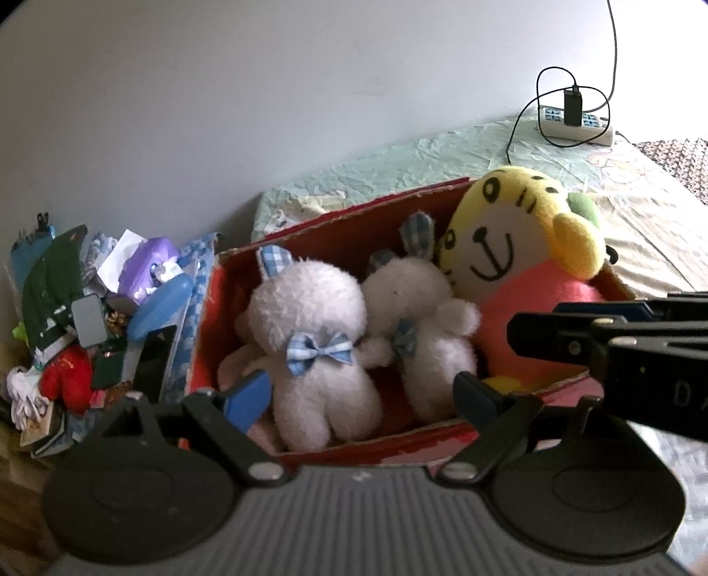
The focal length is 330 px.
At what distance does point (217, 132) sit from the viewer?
20.89 inches

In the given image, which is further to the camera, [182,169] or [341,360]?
[182,169]

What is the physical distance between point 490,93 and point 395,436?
68.1 centimetres

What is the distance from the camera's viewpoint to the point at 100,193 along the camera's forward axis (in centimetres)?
53.6

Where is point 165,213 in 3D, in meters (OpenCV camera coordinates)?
(-0.443, -0.183, 0.620)

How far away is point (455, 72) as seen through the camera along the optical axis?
1.707 feet

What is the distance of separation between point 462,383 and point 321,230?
192 millimetres

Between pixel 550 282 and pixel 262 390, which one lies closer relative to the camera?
pixel 262 390

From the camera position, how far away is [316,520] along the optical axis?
0.045 meters

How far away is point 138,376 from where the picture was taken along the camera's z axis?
393 mm

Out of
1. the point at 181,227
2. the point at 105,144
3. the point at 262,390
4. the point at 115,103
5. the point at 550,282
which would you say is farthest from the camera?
the point at 181,227

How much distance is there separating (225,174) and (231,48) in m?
0.259

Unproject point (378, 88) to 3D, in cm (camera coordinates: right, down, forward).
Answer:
(2.3, -38.7, 53.2)

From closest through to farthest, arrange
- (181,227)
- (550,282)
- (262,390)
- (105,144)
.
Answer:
(262,390) < (550,282) < (105,144) < (181,227)

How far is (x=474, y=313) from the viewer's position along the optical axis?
19.1cm

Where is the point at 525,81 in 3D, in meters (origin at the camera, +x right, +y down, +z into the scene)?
(0.341, -0.458, 0.539)

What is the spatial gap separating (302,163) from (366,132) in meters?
0.141

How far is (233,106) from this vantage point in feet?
1.649

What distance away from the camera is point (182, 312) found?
465mm

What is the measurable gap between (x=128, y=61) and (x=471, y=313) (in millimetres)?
690

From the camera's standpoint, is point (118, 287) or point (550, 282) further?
point (118, 287)

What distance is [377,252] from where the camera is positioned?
0.296m

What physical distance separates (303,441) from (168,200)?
2.109 ft
